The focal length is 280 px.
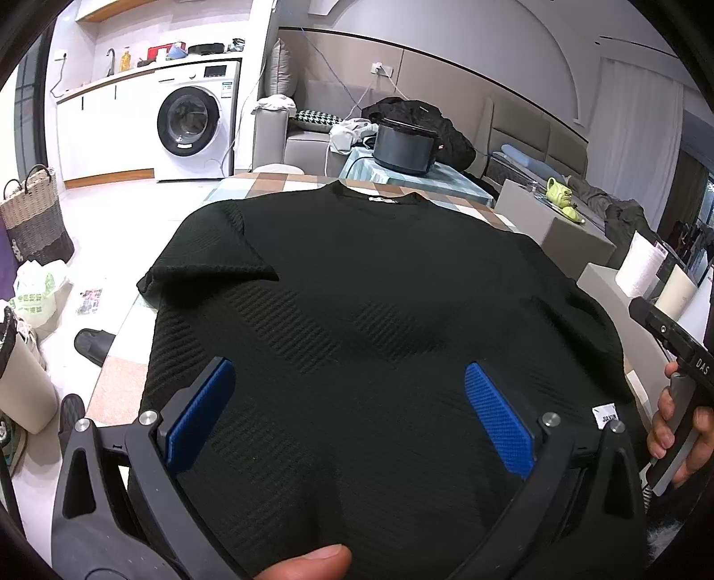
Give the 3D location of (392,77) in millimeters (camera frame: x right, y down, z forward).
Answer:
(437, -2082, 2230)

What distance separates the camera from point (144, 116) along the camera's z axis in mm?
1431

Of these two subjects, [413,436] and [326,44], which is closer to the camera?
[413,436]

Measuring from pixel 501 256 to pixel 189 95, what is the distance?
2090mm

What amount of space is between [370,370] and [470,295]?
181mm

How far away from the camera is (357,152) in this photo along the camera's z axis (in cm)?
145.8

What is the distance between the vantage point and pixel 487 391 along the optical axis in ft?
0.298

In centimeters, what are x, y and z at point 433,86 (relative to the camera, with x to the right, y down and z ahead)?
(89.2, -208.6, 231.3)

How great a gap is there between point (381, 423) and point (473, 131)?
3.364 m

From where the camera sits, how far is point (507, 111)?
2.430 metres

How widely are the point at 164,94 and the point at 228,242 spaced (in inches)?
81.36

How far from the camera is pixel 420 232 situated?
1.511 feet

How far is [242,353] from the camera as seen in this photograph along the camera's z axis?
21.3cm

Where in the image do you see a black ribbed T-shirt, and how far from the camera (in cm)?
[379,313], 27.8 cm

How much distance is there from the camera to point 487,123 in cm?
254.0

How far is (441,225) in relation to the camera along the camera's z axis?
517mm

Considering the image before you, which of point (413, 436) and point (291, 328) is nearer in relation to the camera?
point (413, 436)

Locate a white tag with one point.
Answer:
[604, 412]

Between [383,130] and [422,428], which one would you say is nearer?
[422,428]
